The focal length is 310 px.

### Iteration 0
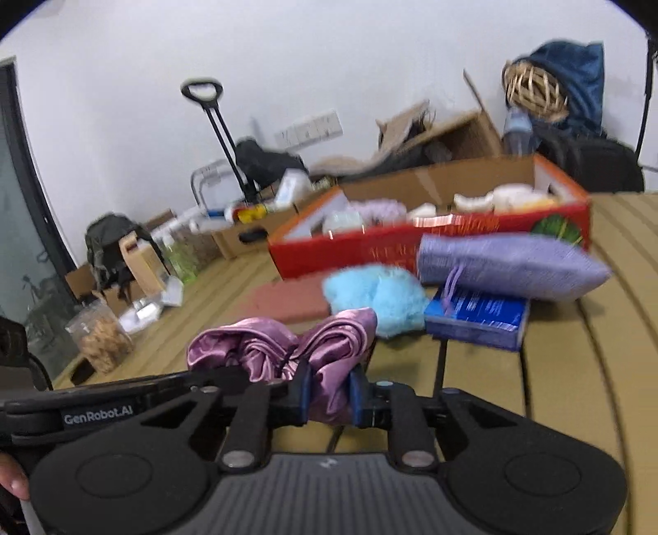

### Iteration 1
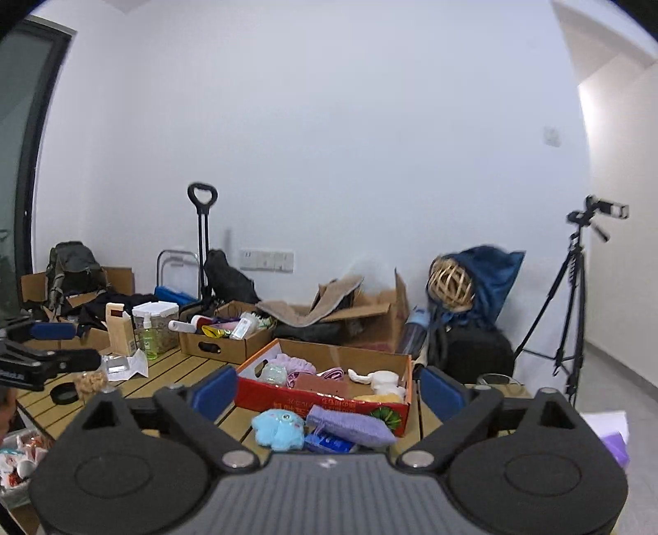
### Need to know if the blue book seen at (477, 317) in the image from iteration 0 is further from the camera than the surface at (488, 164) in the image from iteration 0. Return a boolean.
false

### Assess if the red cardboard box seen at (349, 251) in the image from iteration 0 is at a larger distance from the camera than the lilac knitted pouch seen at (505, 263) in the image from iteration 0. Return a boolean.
true

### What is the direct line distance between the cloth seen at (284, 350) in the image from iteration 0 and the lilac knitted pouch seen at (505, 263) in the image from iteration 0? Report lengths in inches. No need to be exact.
~5 inches

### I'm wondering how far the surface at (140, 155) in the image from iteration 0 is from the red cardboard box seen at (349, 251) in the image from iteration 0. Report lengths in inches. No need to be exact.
~61 inches

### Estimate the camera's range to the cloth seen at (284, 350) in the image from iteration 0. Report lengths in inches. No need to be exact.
~6 inches

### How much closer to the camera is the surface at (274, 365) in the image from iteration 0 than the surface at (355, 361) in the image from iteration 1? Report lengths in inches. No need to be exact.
22 inches

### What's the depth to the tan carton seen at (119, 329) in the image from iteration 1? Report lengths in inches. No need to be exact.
~27 inches

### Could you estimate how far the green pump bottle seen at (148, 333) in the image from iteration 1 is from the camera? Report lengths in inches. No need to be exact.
~28 inches

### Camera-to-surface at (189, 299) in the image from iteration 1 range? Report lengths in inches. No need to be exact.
~53 inches

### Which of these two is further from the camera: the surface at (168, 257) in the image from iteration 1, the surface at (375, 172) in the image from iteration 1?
the surface at (168, 257) in the image from iteration 1

